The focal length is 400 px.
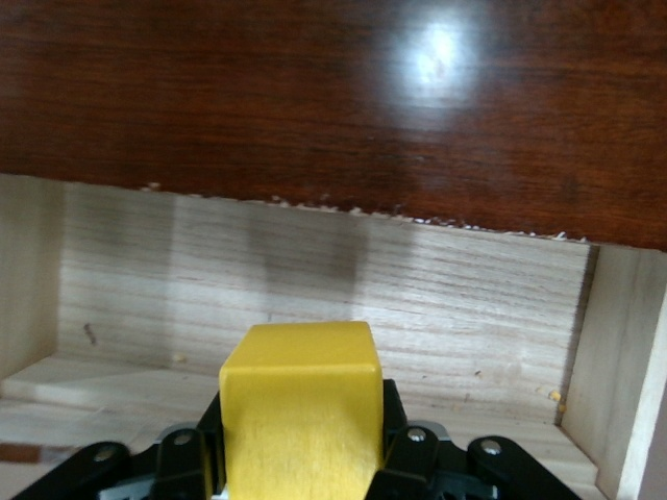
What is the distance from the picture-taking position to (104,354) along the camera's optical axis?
0.784ft

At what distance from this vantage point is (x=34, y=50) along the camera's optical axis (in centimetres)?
14.1

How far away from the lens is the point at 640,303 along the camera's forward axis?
18.5cm

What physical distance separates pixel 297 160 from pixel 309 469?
0.101m

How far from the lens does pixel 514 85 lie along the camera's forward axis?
0.435 ft

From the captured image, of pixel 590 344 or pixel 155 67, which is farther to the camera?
pixel 590 344

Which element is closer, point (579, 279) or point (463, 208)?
point (463, 208)

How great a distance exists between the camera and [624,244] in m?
0.136

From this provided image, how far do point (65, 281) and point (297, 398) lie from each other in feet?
0.610

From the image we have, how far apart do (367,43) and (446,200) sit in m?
0.059

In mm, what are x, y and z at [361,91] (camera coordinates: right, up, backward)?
(8, 54, -135)

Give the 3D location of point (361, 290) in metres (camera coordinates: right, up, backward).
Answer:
(0.014, -0.022, -0.231)

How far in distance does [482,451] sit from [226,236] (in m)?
0.173

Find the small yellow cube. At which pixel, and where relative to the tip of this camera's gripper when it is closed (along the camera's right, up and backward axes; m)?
(300,400), offset (0.000, 0.013, 0.037)

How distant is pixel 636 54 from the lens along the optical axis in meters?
0.130

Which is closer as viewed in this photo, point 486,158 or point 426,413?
point 486,158

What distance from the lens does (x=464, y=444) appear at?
0.672 feet

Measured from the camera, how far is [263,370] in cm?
12.7
